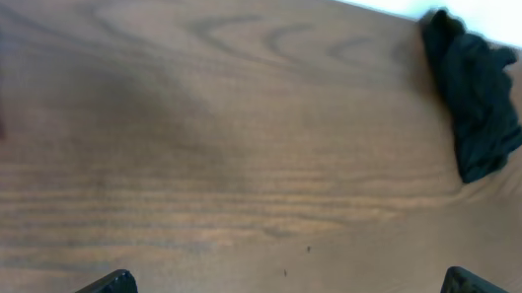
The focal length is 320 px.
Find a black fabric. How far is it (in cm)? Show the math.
Position in the image: (474, 83)
Edge pixels: (462, 23), (502, 167)
Apparent size = sqrt((502 - 462)^2 + (167 - 23)^2) = 149 px
Physical size ≈ 26.3 cm
Distance = focal length * physical size / apparent size = 320 * 26.3 / 149 = 56.5 cm
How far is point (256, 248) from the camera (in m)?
0.32
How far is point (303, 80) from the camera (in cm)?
42.3
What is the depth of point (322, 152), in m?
0.40
